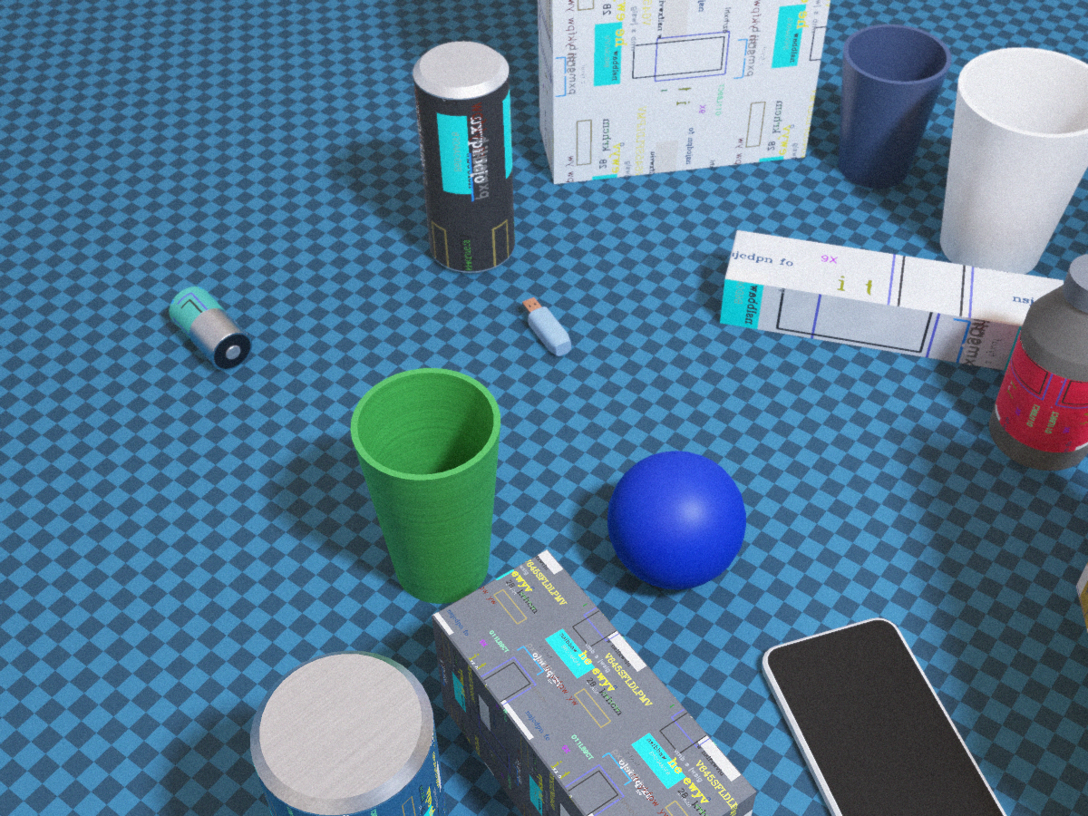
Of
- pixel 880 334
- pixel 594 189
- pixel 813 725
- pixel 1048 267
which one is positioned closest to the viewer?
pixel 813 725

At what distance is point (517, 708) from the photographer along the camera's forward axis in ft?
1.758

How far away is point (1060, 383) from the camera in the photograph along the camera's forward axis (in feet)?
2.192

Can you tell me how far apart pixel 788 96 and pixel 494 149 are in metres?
0.216

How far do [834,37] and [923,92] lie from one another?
0.200m

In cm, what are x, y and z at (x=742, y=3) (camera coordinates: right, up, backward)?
(11.8, 24.2, -80.3)

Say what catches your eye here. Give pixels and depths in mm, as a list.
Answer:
- battery [210, 328]: 759 mm

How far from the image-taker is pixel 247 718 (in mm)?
621

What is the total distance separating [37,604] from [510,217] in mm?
345

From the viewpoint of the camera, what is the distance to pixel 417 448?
648mm

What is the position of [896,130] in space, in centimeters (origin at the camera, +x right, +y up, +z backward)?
(21.9, 17.2, -83.4)

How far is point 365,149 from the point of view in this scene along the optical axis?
910mm

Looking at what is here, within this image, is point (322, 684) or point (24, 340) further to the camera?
point (24, 340)

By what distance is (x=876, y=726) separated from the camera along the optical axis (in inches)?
23.82

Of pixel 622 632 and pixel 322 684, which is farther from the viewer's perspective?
pixel 622 632

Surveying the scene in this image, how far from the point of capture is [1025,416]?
69.6cm

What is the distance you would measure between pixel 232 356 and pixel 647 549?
28.1 cm

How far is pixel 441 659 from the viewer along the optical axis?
0.587 meters
